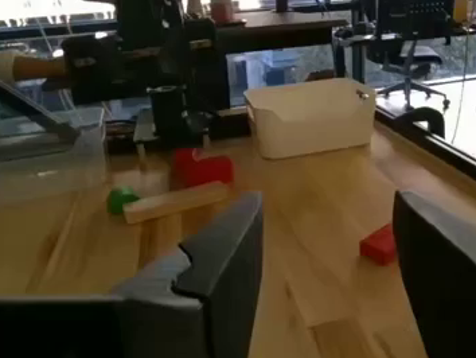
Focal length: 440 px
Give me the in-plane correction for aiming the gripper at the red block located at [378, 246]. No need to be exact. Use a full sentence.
Move the gripper 3 in to the right and 7 in down.
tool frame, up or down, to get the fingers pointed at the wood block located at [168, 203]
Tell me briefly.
Shift down.
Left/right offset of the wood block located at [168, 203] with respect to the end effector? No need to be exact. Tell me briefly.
6 in to the left or so.
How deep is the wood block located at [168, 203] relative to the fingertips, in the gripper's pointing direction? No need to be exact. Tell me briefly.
Close to 14 in.
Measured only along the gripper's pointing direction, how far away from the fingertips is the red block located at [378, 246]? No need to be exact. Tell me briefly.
Roughly 10 in.
